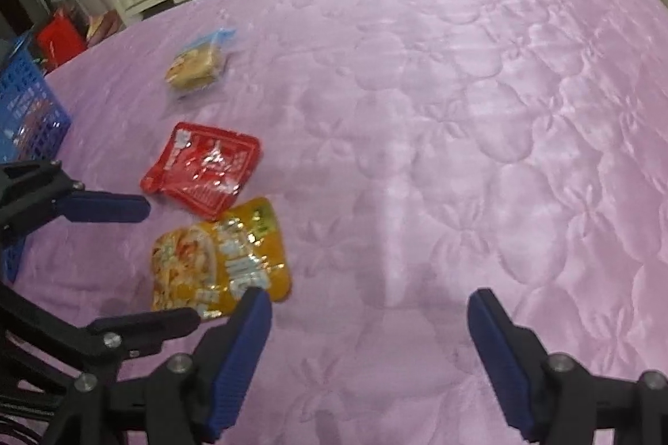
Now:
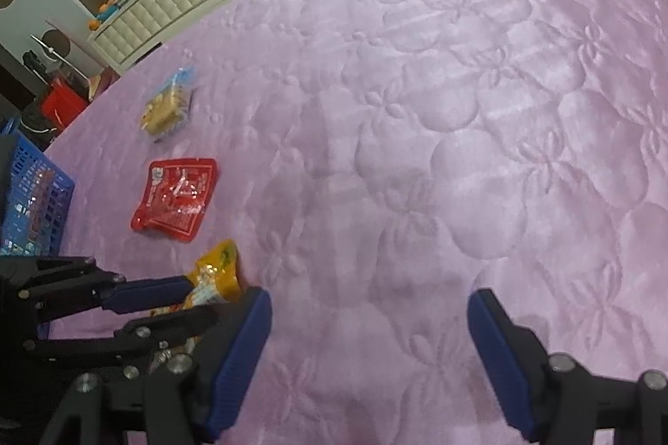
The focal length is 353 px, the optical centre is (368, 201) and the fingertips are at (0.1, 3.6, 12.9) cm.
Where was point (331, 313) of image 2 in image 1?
[374, 314]
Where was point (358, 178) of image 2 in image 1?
[414, 187]
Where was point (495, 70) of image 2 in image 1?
[548, 115]
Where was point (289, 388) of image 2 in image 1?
[318, 385]
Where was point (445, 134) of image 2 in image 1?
[500, 163]
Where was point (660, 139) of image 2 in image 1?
out of view
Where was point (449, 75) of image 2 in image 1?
[506, 109]
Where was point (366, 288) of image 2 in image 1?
[414, 294]
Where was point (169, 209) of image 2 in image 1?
[193, 180]
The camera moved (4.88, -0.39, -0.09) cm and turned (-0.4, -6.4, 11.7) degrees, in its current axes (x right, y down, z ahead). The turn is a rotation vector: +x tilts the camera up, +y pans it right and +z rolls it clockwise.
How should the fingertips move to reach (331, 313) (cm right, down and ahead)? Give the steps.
Match in image 1: (374, 314)
Lens distortion: small
Corrected for the turn = (374, 314) rotated by (0.4, 6.4, -11.7) degrees = (436, 305)
Parallax in x = 436 - 331 = 105 px
Pixels from centre = 436 - 368 = 68 px
Depth = (focal length * move right - pixels from centre * move ahead) / parallax = (353 * 4.88 - 68 * (-0.09)) / 105 = (1722.64 - (-6.12)) / 105 = 1728.76 / 105 = 16.5 cm
Right of the camera ≈ -1.8 cm
Down from the camera ≈ 5.5 cm
From the fingertips = (right, down, depth) - fingertips = (-1.8, 5.5, 16.5) - (0.1, 3.6, 12.9) = (-1.9, 1.9, 3.6) cm
Would the fingertips close on that exact spot? no
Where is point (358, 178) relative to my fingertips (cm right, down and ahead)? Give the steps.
Match in image 1: (414, 187)
Lens distortion: small
Corrected for the turn = (414, 187) rotated by (0.4, 6.4, -11.7) degrees = (450, 171)
Parallax in x = 450 - 358 = 92 px
Pixels from centre = 450 - 368 = 82 px
Depth = (focal length * move right - pixels from centre * move ahead) / parallax = (353 * 4.88 - 82 * (-0.09)) / 92 = (1722.64 - (-7.38)) / 92 = 1730.02 / 92 = 18.8 cm
Right of the camera = (x - centre x) * depth / focal length = (358 - 368) * 18.8 / 353 = -0.5 cm
Down from the camera = (y - centre y) * depth / focal length = (178 - 201) * 18.8 / 353 = -1.2 cm
From the fingertips = (right, down, depth) - fingertips = (-0.5, -1.2, 18.8) - (0.1, 3.6, 12.9) = (-0.6, -4.8, 5.9) cm
Would the fingertips close on that exact spot? no
